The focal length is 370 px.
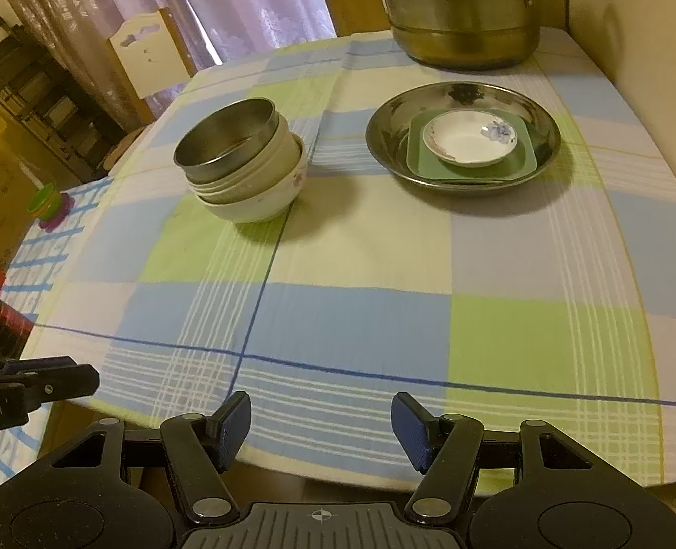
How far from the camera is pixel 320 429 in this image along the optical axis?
25.7cm

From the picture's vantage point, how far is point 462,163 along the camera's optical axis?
0.350 metres

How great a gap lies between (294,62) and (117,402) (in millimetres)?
676

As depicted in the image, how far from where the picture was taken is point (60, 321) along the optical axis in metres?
0.410

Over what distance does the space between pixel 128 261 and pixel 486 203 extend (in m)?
0.429

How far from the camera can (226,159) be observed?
31.2cm

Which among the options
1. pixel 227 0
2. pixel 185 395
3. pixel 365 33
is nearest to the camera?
pixel 185 395

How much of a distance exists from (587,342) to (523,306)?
60 millimetres

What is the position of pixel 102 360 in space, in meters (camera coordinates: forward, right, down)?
(0.350, -0.263, 0.091)

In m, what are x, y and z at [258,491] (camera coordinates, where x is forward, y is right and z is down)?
(0.240, -0.058, 0.160)

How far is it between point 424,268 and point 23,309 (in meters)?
1.315

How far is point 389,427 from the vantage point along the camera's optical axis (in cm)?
24.5

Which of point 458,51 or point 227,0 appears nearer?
point 458,51

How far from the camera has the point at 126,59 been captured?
1.299 m

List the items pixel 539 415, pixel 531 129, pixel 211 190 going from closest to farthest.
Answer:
pixel 539 415, pixel 211 190, pixel 531 129

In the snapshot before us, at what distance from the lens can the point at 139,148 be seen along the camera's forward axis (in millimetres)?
635

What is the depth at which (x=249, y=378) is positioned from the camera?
0.297 metres

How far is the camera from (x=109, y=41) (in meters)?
1.225

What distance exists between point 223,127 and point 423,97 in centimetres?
24.2

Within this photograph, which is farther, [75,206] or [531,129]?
[75,206]

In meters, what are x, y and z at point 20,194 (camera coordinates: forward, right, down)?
(1.226, -1.432, -0.411)

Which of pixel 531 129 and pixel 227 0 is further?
pixel 227 0

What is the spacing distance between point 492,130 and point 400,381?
0.991ft
